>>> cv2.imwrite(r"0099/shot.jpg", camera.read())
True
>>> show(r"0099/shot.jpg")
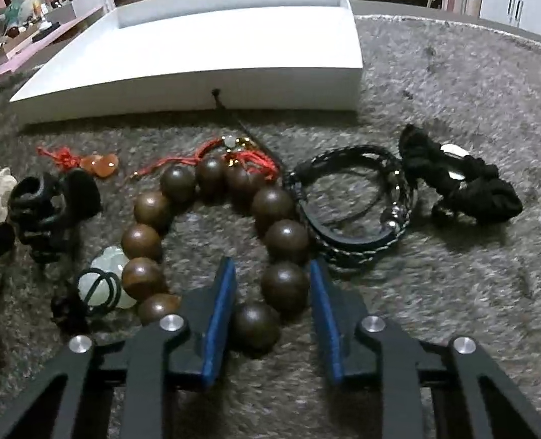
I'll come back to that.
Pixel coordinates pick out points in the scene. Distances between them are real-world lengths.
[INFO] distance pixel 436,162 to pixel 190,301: 12 cm
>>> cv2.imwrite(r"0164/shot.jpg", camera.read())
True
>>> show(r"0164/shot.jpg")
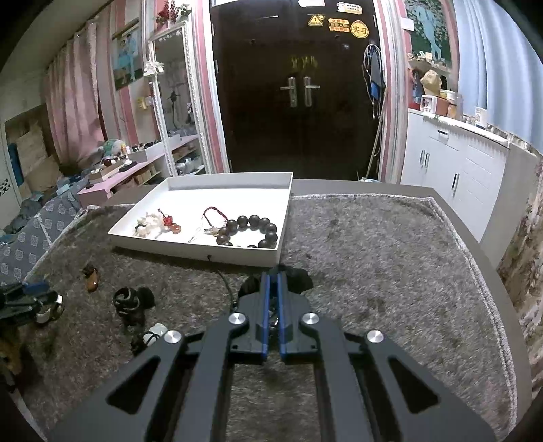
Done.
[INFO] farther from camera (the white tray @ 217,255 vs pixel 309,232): Pixel 309,232
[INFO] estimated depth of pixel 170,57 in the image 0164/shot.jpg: 119 cm
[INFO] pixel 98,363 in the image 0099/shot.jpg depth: 6 cm
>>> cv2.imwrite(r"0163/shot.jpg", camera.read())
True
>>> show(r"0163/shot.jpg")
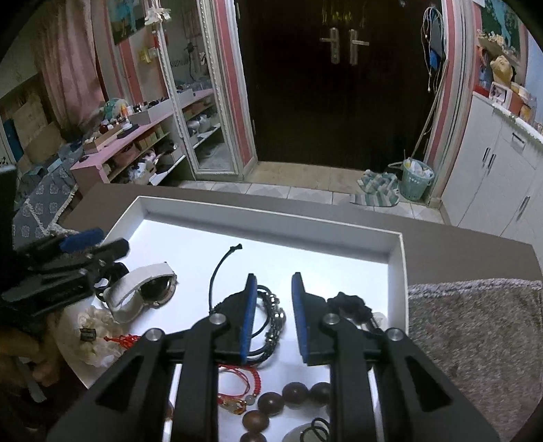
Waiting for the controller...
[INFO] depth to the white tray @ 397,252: 18 cm
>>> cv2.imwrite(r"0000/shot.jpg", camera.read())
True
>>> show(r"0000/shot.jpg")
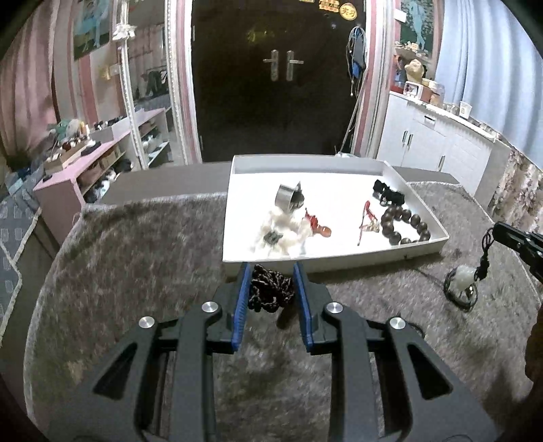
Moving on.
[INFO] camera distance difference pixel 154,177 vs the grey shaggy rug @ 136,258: 17 cm
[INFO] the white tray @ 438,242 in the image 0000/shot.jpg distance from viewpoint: 24 cm
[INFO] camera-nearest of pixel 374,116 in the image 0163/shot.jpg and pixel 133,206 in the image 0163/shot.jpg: Pixel 133,206 in the image 0163/shot.jpg
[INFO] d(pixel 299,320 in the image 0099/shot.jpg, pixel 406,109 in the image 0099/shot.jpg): 16 cm
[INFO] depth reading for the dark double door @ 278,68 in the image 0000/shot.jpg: 139 cm
